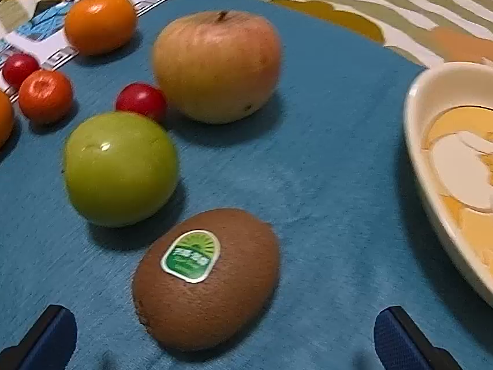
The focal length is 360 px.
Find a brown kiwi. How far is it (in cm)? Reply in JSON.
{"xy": [205, 277], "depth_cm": 12.1}
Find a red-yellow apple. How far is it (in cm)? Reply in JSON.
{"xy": [216, 63], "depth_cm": 16.1}
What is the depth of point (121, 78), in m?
0.242
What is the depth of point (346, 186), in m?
0.182
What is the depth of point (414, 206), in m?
0.173
